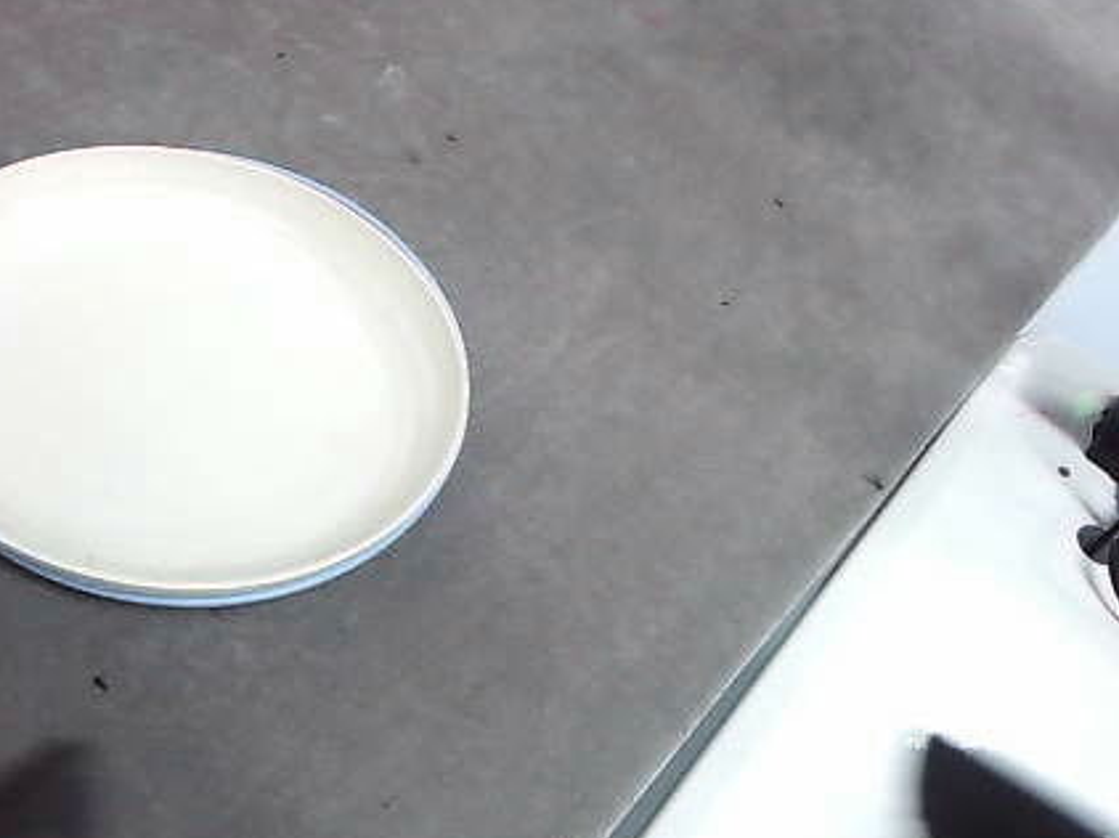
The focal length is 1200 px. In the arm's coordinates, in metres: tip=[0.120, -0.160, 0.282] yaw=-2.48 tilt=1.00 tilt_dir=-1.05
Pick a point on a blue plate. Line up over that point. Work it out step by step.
Blue plate: pixel (178, 595)
Where the gripper would land: below the picture
Offset right in the picture ≈ -0.059 m
Offset up in the picture ≈ 0.152 m
Picture right, in the arm's axes = (cos(yaw), sin(yaw)) = (cos(-2.48), sin(-2.48)) = (-0.789, -0.614)
Picture up, in the arm's axes = (-sin(yaw), cos(yaw)) = (0.614, -0.789)
Move = offset right × picture right + offset up × picture up = -0.059 × (-0.789, -0.614) + 0.152 × (0.614, -0.789) = (0.140, -0.084) m
Target = tip + move = (0.120, -0.160) + (0.140, -0.084) = (0.260, -0.244) m
Length of the move = √(0.140² + (-0.084)²) = 0.163 m
Lined up before moving (within 0.02 m)? 0.163 ≥ 0.02, so no
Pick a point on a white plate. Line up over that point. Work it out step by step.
White plate: pixel (163, 372)
Where the gripper would land: below the picture
Offset right in the picture ≈ -0.079 m
Offset up in the picture ≈ 0.245 m
Picture right, in the arm's axes = (cos(yaw), sin(yaw)) = (cos(-2.48), sin(-2.48)) = (-0.789, -0.614)
Picture up, in the arm's axes = (-sin(yaw), cos(yaw)) = (0.614, -0.789)
Move = offset right × picture right + offset up × picture up = -0.079 × (-0.789, -0.614) + 0.245 × (0.614, -0.789) = (0.213, -0.145) m
Target = tip + move = (0.120, -0.160) + (0.213, -0.145) = (0.333, -0.305) m
Length of the move = √(0.213² + (-0.145)²) = 0.258 m
Lined up before moving (within 0.02 m)? 0.258 ≥ 0.02, so no
